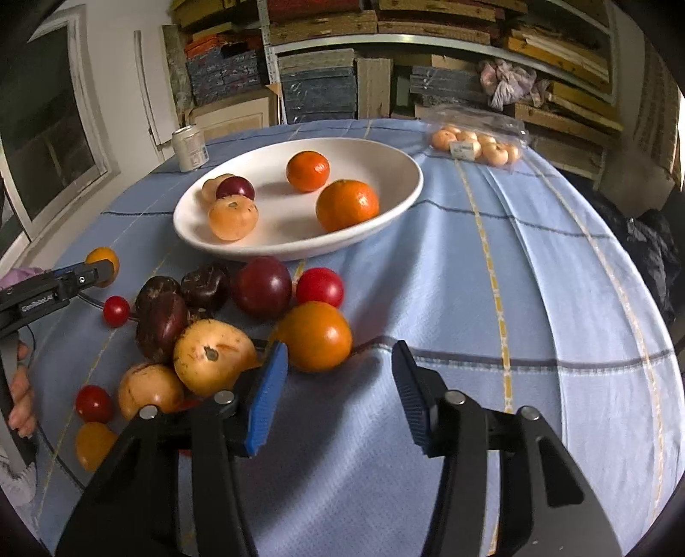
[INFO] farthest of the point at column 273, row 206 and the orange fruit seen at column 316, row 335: The point at column 273, row 206.
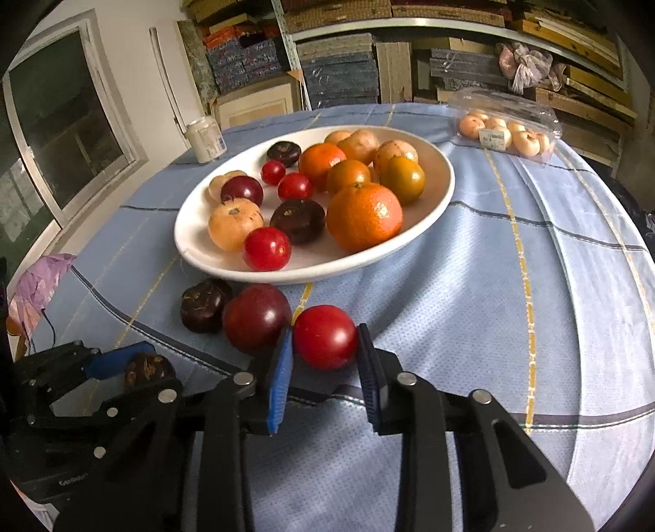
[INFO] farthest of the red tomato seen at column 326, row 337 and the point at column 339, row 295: The point at column 339, row 295.
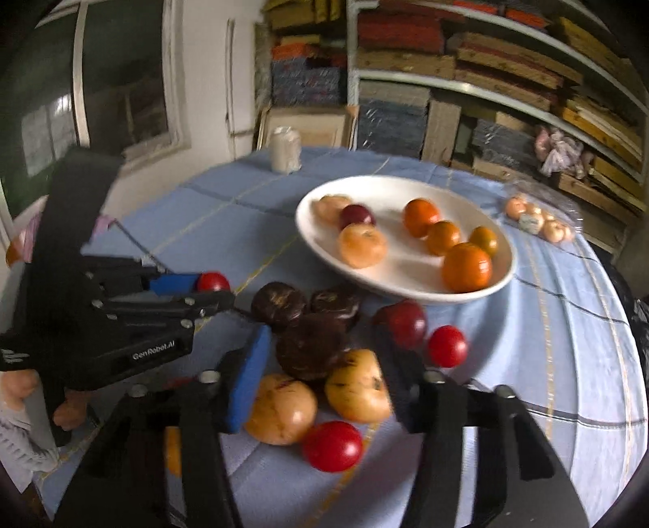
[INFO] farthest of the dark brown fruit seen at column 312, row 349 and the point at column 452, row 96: The point at column 452, row 96.
